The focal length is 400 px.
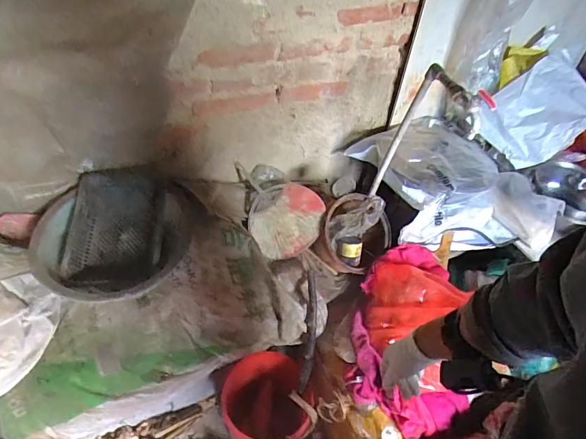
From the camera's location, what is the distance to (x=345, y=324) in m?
1.126

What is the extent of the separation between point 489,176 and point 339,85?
529 mm

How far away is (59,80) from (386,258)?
0.943 m

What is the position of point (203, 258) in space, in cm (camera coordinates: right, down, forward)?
(-22.5, 9.9, 100.8)

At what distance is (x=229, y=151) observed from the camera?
115.7 centimetres

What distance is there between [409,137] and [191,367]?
869 millimetres

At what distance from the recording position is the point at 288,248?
1161 mm

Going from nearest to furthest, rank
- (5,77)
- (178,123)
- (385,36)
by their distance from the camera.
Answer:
(5,77) < (178,123) < (385,36)

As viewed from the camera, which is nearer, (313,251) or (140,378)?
(140,378)

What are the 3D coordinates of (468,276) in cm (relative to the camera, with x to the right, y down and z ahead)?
(56.6, 18.5, 131.5)

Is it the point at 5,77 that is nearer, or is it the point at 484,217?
the point at 5,77

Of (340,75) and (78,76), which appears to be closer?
(78,76)

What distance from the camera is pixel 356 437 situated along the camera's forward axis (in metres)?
1.027

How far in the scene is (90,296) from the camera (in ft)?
2.605

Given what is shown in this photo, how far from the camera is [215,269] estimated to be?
1020 millimetres

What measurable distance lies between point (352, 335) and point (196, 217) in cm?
50.4

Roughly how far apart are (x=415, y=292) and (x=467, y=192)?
335 mm

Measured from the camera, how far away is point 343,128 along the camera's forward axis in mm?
1327

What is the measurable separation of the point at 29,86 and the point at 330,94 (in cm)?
76.5

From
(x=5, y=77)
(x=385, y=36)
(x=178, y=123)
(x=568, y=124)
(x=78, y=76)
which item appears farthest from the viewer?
(x=568, y=124)

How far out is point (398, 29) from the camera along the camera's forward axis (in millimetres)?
1178

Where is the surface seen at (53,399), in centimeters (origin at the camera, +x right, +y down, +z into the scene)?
(-48.8, 36.5, 81.1)

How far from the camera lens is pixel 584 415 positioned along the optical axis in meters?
0.189
